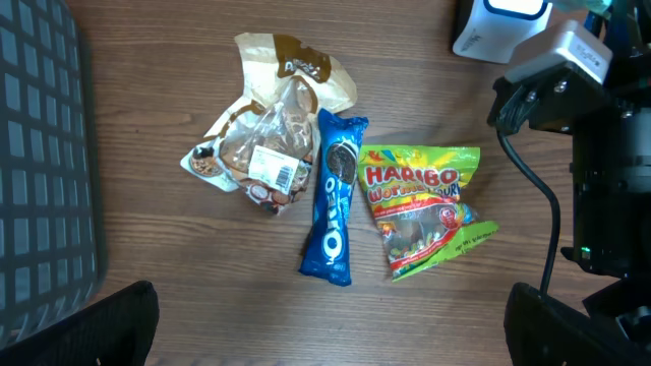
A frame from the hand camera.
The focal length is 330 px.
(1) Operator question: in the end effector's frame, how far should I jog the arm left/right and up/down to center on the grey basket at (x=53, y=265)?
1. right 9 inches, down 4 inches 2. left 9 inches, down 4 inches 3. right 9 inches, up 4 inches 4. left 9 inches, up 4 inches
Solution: 2.
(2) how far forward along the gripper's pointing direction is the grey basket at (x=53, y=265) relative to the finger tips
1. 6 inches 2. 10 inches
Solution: 1.
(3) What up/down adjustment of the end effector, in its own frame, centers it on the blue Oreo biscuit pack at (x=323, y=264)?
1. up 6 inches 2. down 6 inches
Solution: 2.
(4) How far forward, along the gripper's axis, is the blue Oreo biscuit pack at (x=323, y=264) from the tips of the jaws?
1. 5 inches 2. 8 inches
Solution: 2.
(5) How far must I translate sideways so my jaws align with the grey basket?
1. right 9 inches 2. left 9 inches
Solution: 2.
